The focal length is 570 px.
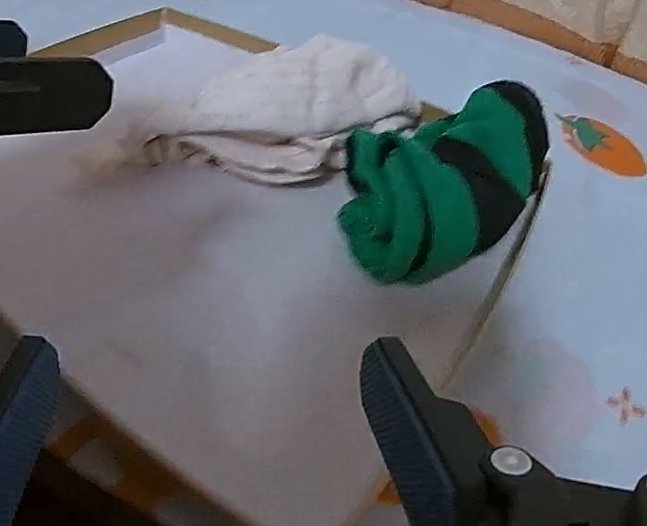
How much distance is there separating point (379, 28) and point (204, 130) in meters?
0.305

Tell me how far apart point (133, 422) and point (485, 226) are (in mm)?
169

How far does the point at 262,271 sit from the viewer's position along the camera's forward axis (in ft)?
0.810

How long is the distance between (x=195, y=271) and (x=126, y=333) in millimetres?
44

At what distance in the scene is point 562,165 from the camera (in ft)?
1.182

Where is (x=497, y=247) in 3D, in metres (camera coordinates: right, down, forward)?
(0.089, -0.006, 0.280)

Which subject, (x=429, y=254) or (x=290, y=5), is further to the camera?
(x=290, y=5)

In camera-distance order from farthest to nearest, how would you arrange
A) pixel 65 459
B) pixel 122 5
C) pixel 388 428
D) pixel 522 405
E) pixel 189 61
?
1. pixel 122 5
2. pixel 189 61
3. pixel 522 405
4. pixel 65 459
5. pixel 388 428

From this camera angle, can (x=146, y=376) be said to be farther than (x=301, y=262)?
No

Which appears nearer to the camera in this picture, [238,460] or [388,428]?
[388,428]

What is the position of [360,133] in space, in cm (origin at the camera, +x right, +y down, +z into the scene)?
(1.8, -6.0, 26.1)

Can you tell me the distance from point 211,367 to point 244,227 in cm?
8.2

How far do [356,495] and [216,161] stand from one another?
0.184m

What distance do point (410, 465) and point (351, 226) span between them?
0.171 metres

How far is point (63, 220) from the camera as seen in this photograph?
0.809 ft

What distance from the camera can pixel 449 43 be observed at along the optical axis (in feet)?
1.625

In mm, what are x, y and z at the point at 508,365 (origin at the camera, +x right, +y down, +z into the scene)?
(80, 45, 231)

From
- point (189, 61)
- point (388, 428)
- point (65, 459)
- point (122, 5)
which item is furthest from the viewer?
point (122, 5)

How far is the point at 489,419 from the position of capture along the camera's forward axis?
8.28 inches

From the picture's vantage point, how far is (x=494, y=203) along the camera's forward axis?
25.1cm

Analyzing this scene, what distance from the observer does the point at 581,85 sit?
48.1 cm

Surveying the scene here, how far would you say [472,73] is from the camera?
1.473 feet

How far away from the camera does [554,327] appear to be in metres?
0.252
